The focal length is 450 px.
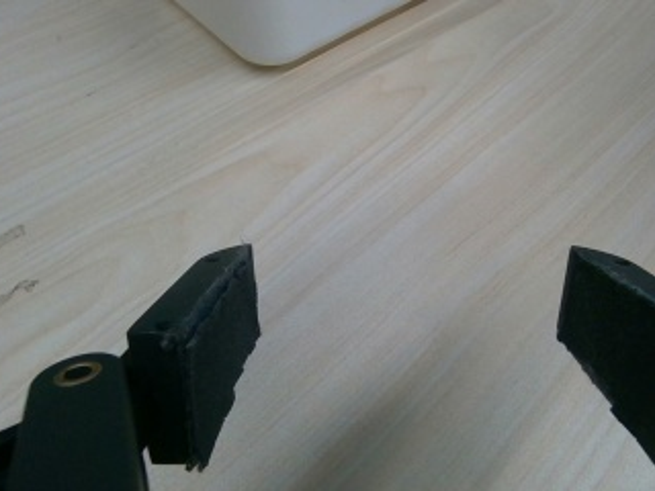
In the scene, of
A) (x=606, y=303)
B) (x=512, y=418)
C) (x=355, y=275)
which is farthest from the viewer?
(x=355, y=275)

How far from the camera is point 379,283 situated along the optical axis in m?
0.170

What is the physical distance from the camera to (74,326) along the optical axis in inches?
6.53

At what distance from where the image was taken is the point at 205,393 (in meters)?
0.075

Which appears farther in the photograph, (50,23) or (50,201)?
(50,23)

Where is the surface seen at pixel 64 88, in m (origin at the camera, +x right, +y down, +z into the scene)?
(-0.128, -0.077, 0.231)

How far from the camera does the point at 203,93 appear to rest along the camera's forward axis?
226 millimetres

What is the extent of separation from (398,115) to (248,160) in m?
0.075

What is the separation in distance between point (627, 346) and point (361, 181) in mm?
134

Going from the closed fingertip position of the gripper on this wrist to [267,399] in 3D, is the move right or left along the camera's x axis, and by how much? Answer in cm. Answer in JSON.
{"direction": "left", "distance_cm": 4.0}

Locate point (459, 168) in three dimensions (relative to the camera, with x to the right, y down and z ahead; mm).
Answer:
(60, -35, 197)

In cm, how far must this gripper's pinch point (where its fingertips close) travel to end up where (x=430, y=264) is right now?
6.4

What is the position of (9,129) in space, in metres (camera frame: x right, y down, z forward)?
(-0.145, -0.053, 0.217)

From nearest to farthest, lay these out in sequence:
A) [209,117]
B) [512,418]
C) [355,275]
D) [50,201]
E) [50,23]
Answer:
[512,418] < [355,275] < [50,201] < [209,117] < [50,23]

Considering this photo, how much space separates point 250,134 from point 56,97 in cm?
9.9

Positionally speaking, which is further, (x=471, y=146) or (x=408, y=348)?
(x=471, y=146)

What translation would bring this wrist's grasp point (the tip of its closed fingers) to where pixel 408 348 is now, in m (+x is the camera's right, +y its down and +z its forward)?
(0.008, 0.029, 0.044)

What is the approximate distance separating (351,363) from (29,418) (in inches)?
4.16

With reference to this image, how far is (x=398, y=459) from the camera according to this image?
0.138 meters

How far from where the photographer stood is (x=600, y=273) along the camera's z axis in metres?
0.082

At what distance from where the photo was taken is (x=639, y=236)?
175 mm

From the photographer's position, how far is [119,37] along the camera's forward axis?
250mm

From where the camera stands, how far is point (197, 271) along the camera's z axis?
90mm

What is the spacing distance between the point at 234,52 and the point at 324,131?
2.61 inches

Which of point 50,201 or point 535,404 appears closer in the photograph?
point 535,404

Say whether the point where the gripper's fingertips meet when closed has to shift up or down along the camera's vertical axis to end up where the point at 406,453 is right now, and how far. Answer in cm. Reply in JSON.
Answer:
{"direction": "down", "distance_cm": 5.8}

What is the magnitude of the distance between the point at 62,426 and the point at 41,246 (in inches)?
5.85
